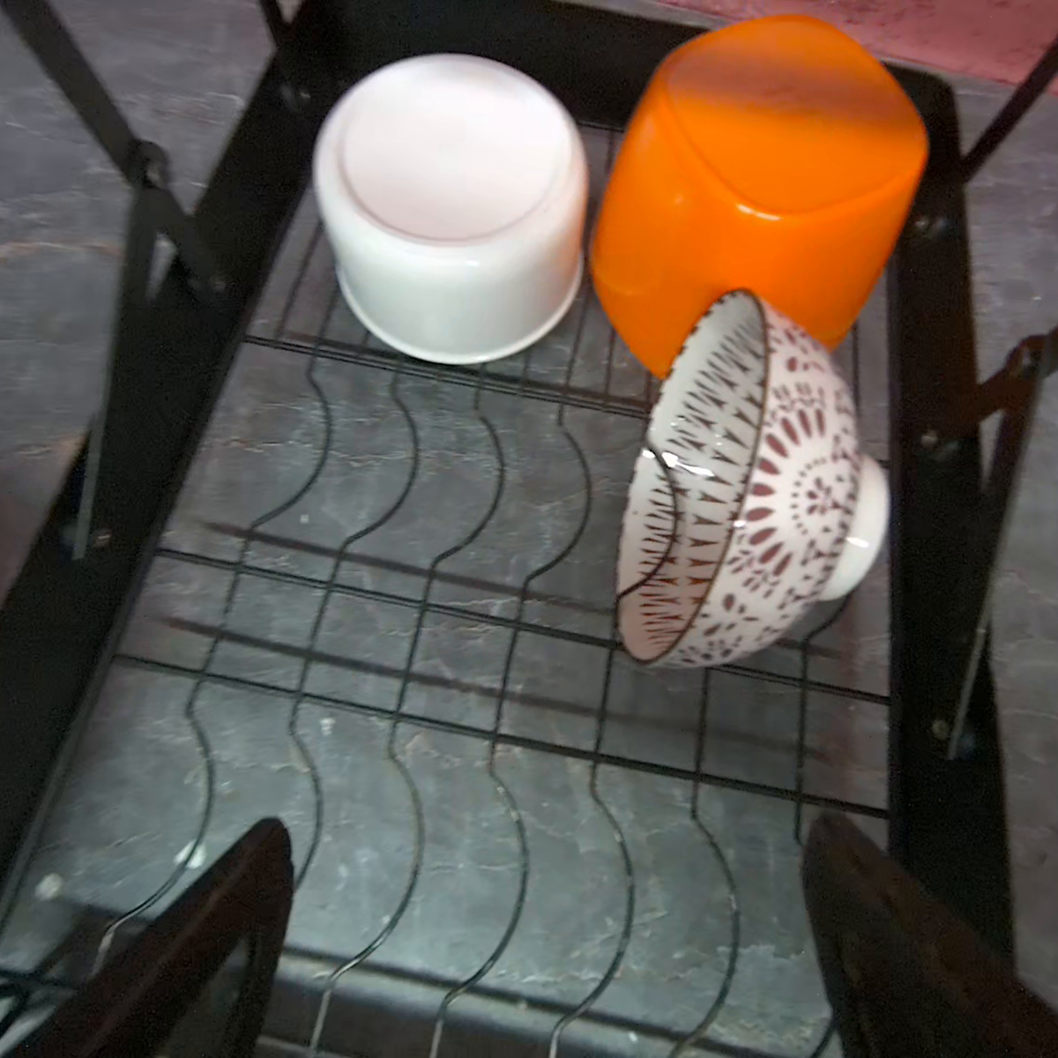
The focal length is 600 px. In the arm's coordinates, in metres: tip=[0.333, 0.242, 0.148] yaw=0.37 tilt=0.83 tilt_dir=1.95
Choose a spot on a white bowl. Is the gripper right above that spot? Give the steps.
White bowl: at (448, 148)
Where the gripper would land: (538, 800)
Gap right in the image ≈ -0.032 m
Gap up in the image ≈ 0.209 m
Image right, in the arm's axes = (cos(yaw), sin(yaw)) = (cos(0.37), sin(0.37)) = (0.932, 0.362)
Image up, in the arm's axes = (-sin(yaw), cos(yaw)) = (-0.362, 0.932)
Move = gap right × image right + gap up × image up = -0.032 × (0.932, 0.362) + 0.209 × (-0.362, 0.932) = (-0.105, 0.183) m
New position = tip + move = (0.333, 0.242) + (-0.105, 0.183) = (0.228, 0.425) m
Distance to move = √((-0.105)² + 0.183²) = 0.211 m
Lined up (within 0.02 m)? 0.211 ≥ 0.02, so no
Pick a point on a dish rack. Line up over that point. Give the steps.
Dish rack: at (307, 626)
Where the gripper would land: (538, 800)
Gap right in the image ≈ -0.091 m
Gap up in the image ≈ 0.059 m
Image right, in the arm's axes = (cos(yaw), sin(yaw)) = (cos(0.37), sin(0.37)) = (0.932, 0.362)
Image up, in the arm's axes = (-sin(yaw), cos(yaw)) = (-0.362, 0.932)
Move = gap right × image right + gap up × image up = -0.091 × (0.932, 0.362) + 0.059 × (-0.362, 0.932) = (-0.106, 0.022) m
New position = tip + move = (0.333, 0.242) + (-0.106, 0.022) = (0.227, 0.264) m
Distance to move = √((-0.106)² + 0.022²) = 0.108 m
Lined up already (within 0.02 m)? 0.108 ≥ 0.02, so no
